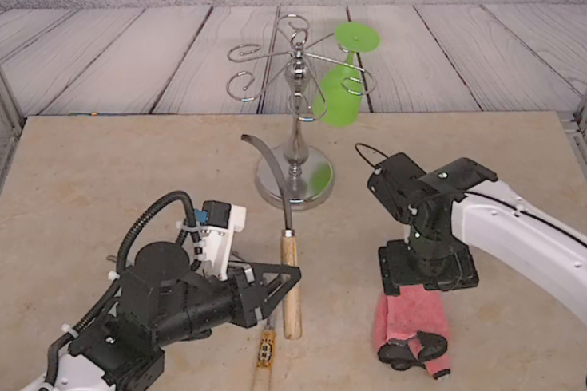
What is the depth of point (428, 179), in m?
0.654
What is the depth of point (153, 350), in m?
0.625
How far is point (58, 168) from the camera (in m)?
1.167
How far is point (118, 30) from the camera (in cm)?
111.8
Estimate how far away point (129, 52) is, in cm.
115.5
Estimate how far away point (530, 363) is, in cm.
90.8
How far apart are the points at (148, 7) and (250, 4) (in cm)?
18.3
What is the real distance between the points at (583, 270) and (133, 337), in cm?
43.9
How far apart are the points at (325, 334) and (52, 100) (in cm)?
73.7
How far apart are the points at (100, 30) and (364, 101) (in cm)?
53.8
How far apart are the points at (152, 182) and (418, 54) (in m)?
0.564
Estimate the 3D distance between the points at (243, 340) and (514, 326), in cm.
42.4
